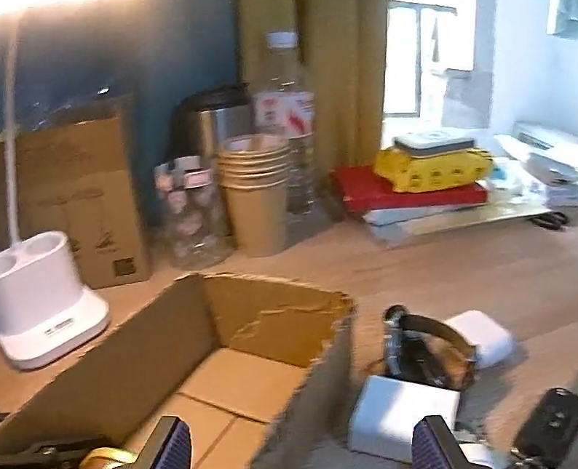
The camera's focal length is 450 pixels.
<question>Measure pixel (x=11, y=223) to pixel (x=525, y=12), straight line.
(A) 73.0 centimetres
(B) 168.9 centimetres
(C) 111.1 centimetres
(D) 256.9 centimetres</question>
<answer>D</answer>
<question>Depth to pixel (x=11, y=223), please.
(A) 34.7 centimetres
(B) 19.0 centimetres
(C) 116.0 centimetres
(D) 63.4 centimetres</question>
<answer>A</answer>
<question>Is pixel (x=69, y=176) or pixel (x=431, y=241) the nearer one?
(A) pixel (x=69, y=176)
(B) pixel (x=431, y=241)</question>
<answer>A</answer>
<question>distance camera pixel (x=84, y=154)
(A) 17.6 centimetres
(B) 36.7 centimetres</question>
<answer>B</answer>
<question>As seen in the photo, which lies farther from the camera: pixel (x=151, y=118) or pixel (x=525, y=12)?
(A) pixel (x=151, y=118)
(B) pixel (x=525, y=12)</question>
<answer>B</answer>
<question>Tell me the distance between the camera and pixel (x=402, y=259).
(A) 44.7 centimetres
(B) 23.3 centimetres</question>
<answer>A</answer>
<question>need distance pixel (x=84, y=154) to pixel (x=402, y=259)
(A) 32.2 centimetres
(B) 113.1 centimetres
(C) 60.3 centimetres</question>
<answer>A</answer>
<question>Compute the norm of the vector from pixel (x=151, y=118) to pixel (x=69, y=176).
(A) 3.0 centimetres
(B) 29.6 centimetres
(C) 6.4 centimetres
(D) 13.8 centimetres</question>
<answer>D</answer>
